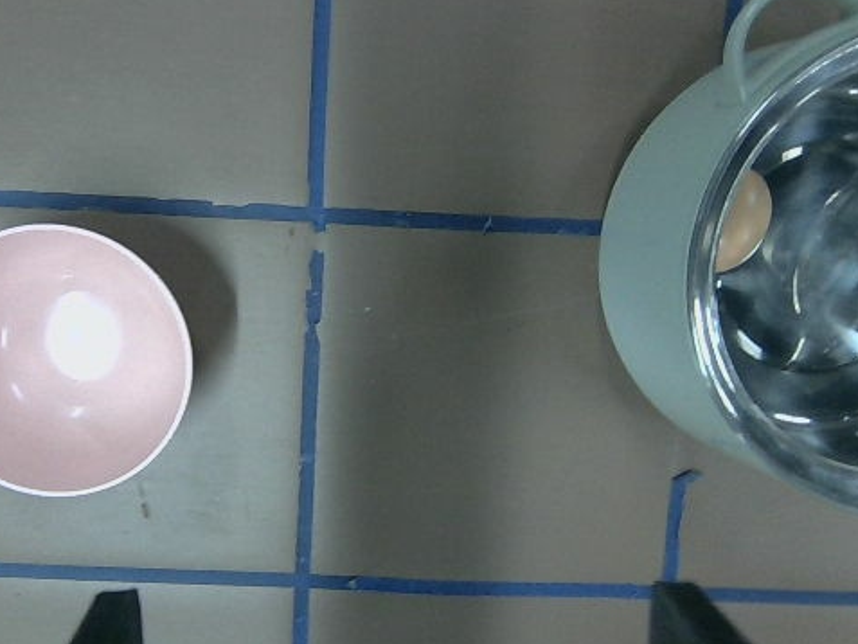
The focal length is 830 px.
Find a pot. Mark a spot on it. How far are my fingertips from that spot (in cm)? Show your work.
Where the fingertips would meet: at (389, 610), depth ≈ 16.0 cm
Pot: at (761, 348), depth ≈ 48.3 cm
Forward = object depth - fingertip depth = 48.3 - 16.0 = 32.3 cm
Right of the fingertips ≈ 24.1 cm
Down from the fingertips ≈ -3.6 cm
Straight-line distance = √(forward² + right² + down²) = √(32.3² + 24.1² + (-3.6)²) = 40.5 cm
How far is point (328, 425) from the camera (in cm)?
52.7
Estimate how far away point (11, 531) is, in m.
0.533
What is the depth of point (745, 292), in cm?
48.2
